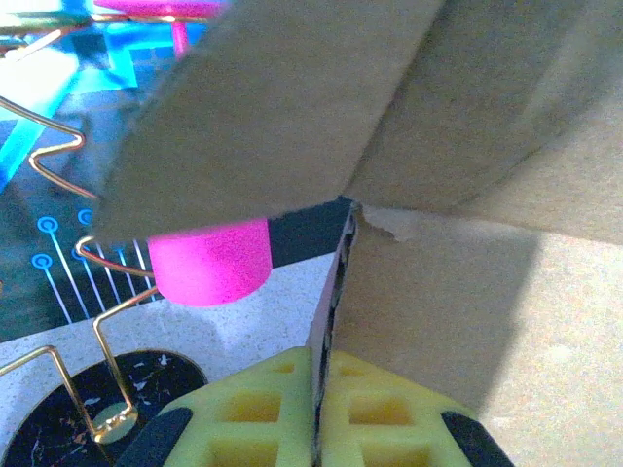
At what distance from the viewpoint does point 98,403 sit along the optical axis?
31.7 centimetres

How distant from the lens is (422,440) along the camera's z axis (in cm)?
5.6

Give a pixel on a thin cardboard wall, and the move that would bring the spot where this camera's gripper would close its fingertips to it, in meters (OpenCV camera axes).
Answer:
[428, 292], offset (0.029, -0.019, 0.003)

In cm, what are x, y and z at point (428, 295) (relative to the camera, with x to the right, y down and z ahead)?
(3.0, 1.6, 9.7)

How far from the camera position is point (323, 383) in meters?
0.070

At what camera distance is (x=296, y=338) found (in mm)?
401

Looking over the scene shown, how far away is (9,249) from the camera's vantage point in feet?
1.228

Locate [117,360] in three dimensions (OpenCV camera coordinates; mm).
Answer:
(-184, 121, 357)

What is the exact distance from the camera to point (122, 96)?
1.169 ft

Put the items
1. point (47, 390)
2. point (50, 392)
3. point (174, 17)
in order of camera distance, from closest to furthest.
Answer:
point (174, 17) < point (50, 392) < point (47, 390)

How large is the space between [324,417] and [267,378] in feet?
0.057

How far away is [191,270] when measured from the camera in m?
0.228

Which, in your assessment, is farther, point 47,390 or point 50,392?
point 47,390

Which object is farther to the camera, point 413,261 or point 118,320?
point 118,320

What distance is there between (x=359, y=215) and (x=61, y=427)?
34.1cm

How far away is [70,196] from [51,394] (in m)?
0.185

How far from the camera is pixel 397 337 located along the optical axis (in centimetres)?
10.1

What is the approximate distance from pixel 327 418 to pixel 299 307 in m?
0.386
